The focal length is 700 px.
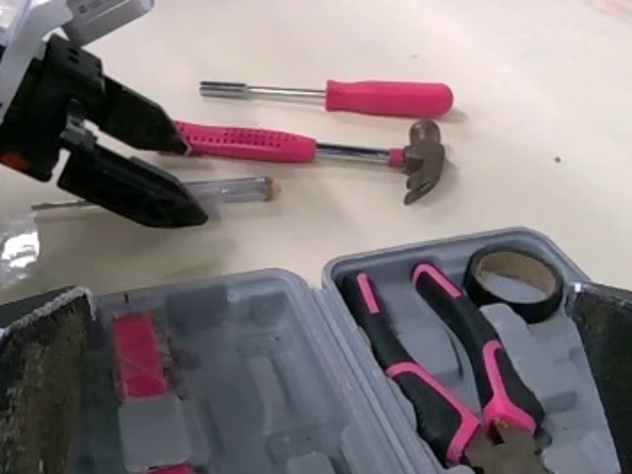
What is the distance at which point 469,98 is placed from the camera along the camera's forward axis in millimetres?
503

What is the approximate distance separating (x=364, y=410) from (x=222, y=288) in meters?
0.087

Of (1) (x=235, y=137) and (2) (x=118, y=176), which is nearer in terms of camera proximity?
(2) (x=118, y=176)

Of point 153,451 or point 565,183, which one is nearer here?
point 153,451

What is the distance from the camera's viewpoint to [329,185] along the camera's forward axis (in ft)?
1.316

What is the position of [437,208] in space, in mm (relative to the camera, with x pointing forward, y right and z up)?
(389, 66, 16)

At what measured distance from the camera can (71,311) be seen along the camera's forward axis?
0.090m

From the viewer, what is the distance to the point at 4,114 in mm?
302

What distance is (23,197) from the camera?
0.370 metres

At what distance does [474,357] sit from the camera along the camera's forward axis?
281 mm

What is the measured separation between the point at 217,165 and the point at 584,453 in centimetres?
25.4

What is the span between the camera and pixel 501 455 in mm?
244

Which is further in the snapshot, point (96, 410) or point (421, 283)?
point (421, 283)

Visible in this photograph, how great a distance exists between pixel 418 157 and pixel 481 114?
103 millimetres

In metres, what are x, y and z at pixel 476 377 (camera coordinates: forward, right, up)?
(0.274, 0.063, -0.055)

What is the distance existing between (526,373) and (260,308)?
0.113 metres

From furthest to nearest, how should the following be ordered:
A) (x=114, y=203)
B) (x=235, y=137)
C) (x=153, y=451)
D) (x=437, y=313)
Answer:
(x=235, y=137) > (x=114, y=203) > (x=437, y=313) > (x=153, y=451)

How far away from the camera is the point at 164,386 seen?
26.0cm

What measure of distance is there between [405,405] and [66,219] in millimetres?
204

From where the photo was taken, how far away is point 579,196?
0.411 metres

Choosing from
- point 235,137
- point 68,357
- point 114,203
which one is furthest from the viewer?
point 235,137

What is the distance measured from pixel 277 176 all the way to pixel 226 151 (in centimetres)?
3.7

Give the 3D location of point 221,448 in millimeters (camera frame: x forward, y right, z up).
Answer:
(246, -35, -76)
